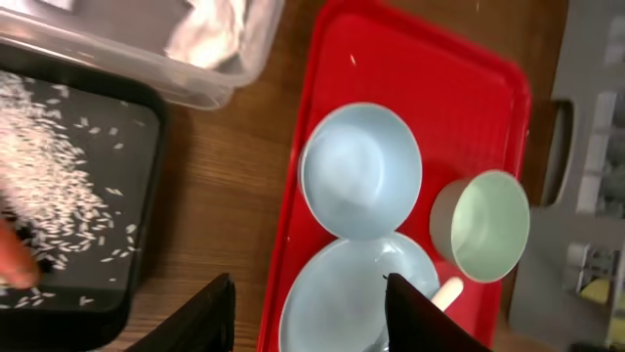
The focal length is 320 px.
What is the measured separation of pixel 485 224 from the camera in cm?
38.8

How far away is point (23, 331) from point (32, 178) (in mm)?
107

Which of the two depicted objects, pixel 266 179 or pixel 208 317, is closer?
pixel 208 317

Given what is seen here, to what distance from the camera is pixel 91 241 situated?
0.240 meters

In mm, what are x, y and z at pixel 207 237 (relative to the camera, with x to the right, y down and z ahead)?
(-91, 52, 275)

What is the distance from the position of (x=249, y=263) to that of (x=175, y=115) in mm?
144

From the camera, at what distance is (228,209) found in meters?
0.281

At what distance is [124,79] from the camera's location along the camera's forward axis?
21.0 cm

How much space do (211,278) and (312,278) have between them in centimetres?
9.5

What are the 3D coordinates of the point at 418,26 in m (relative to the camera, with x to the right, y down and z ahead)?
(0.114, -0.162, 0.339)

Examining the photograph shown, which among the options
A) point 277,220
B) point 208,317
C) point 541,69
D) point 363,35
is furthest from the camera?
point 541,69

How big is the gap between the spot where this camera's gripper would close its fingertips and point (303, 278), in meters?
0.218

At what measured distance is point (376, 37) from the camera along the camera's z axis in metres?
0.330

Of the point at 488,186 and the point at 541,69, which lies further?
the point at 541,69

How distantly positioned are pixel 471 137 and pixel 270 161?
0.251 meters

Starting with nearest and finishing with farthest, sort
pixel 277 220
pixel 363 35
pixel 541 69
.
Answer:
pixel 277 220, pixel 363 35, pixel 541 69

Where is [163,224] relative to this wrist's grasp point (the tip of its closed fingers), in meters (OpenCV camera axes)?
(-0.123, 0.005, 0.166)

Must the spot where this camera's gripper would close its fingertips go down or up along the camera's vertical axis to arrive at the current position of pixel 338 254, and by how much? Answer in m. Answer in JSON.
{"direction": "down", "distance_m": 0.044}

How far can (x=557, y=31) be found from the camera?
0.438 metres

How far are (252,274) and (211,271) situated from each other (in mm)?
37

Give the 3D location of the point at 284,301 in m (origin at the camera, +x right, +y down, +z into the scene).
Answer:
(-0.026, 0.117, 0.298)

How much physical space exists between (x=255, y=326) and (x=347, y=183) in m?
0.161

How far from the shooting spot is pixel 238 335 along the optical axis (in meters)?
0.288

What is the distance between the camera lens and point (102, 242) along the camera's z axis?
243mm

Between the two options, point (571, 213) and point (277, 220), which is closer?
point (277, 220)

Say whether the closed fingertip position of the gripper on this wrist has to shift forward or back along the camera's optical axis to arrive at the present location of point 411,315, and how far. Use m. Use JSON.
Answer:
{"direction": "back", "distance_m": 0.025}

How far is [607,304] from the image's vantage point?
34.0 cm
